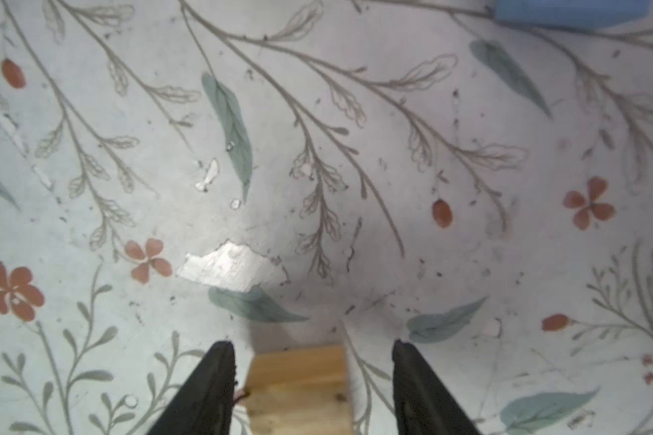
the plain tan wood block lateral offset = left: 0.1 inches
camera range to the plain tan wood block = 3.1 inches
